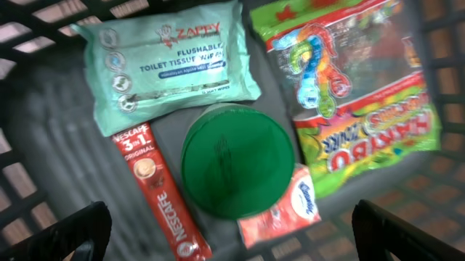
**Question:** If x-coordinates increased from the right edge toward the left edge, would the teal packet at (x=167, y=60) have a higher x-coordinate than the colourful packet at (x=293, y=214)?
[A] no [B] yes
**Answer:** B

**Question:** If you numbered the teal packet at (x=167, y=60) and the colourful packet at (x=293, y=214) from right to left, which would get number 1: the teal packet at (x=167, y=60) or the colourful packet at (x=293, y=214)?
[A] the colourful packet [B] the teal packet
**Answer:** A

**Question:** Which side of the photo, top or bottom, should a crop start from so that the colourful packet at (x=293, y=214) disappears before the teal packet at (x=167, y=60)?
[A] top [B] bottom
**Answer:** B

